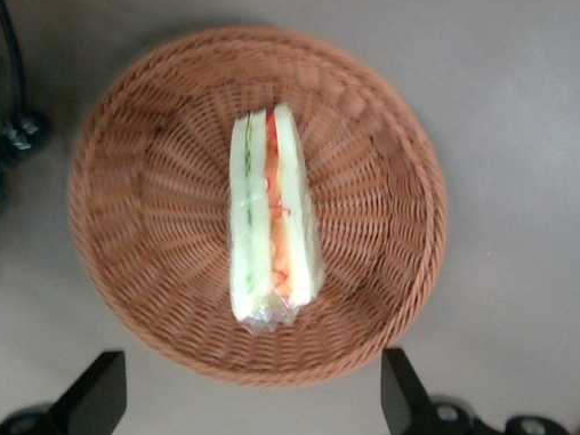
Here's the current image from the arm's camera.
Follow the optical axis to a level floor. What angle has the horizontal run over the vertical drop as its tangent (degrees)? 21°
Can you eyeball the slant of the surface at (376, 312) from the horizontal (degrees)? 53°
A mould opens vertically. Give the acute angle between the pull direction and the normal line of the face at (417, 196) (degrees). 58°
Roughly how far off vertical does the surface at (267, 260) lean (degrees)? 49°
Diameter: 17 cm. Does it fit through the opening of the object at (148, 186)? Yep
